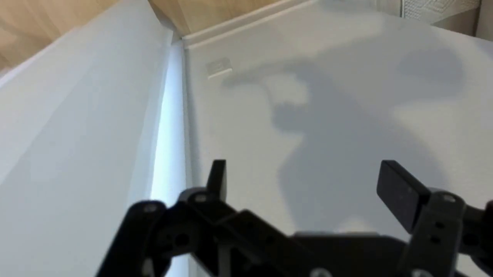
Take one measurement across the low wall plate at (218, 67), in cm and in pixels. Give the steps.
Real span ≈ 6.6 cm
Opposite edges: (207, 70), (230, 63)
Span in pixels = √((230 − 207)² + (70 − 63)²) = 24 px
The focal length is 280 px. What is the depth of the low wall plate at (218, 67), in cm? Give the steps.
Distance = focal length × real span / span in pixels = 280 × 6.6 / 24 = 77.0 cm
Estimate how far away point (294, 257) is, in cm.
7.5
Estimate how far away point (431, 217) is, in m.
0.10
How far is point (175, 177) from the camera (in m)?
0.43
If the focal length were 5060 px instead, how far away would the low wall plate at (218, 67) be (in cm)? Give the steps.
Distance = focal length × real span / span in pixels = 5060 × 6.6 / 24 = 1391.5 cm
